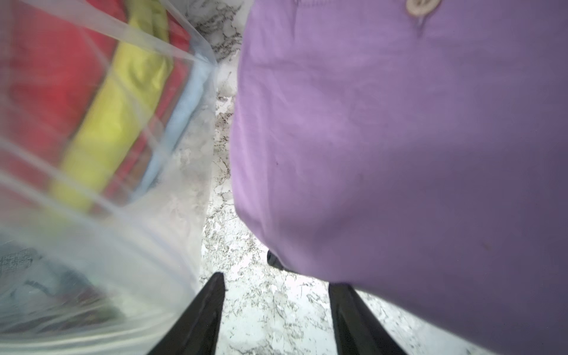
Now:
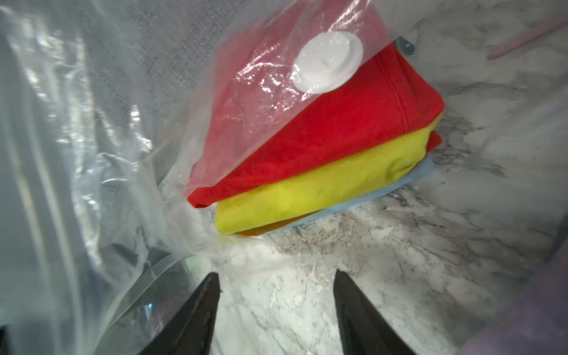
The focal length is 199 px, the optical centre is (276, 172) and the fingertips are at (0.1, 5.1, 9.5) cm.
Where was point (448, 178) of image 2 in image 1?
[232, 66]
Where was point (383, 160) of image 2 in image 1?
[120, 72]
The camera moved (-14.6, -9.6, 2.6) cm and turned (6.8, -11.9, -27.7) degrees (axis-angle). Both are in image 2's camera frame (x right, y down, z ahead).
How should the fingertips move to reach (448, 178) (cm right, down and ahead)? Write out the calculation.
In image 1: (232, 66)
Lens distortion: small
Corrected for the turn = (232, 66) rotated by (-6.8, 11.9, 27.7) degrees = (319, 96)
Parallax in x = 319 - 448 = -129 px
Pixels from centre = 319 - 276 = 43 px
Depth = (focal length * move right - pixels from centre * move ahead) / parallax = (199 * (-14.6) - 43 * 2.6) / (-129) = (-2905.4 - 111.8) / (-129) = -3017.2 / (-129) = 23.4 cm
Right of the camera = (x - centre x) * depth / focal length = (448 - 276) * 23.4 / 199 = 20.2 cm
Down from the camera = (y - centre y) * depth / focal length = (178 - 172) * 23.4 / 199 = 0.7 cm
From the fingertips = (right, down, depth) - fingertips = (20.2, 0.7, 23.4) - (0.1, 5.1, 9.5) = (20.1, -4.4, 13.9) cm
Between the fingers? no
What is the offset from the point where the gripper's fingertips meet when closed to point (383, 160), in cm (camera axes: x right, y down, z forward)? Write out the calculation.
In image 1: (120, 72)
Lens distortion: small
Corrected for the turn = (120, 72) rotated by (-6.8, 11.9, 27.7) degrees = (230, 66)
Parallax in x = 230 - 383 = -153 px
Pixels from centre = 230 - 276 = -46 px
Depth = (focal length * move right - pixels from centre * move ahead) / parallax = (199 * (-14.6) - (-46) * 2.6) / (-153) = (-2905.4 - (-119.6)) / (-153) = -2785.8 / (-153) = 18.2 cm
Right of the camera = (x - centre x) * depth / focal length = (383 - 276) * 18.2 / 199 = 9.8 cm
Down from the camera = (y - centre y) * depth / focal length = (160 - 172) * 18.2 / 199 = -1.1 cm
From the fingertips = (right, down, depth) - fingertips = (9.8, -1.1, 18.2) - (0.1, 5.1, 9.5) = (9.7, -6.2, 8.7) cm
Between the fingers? no
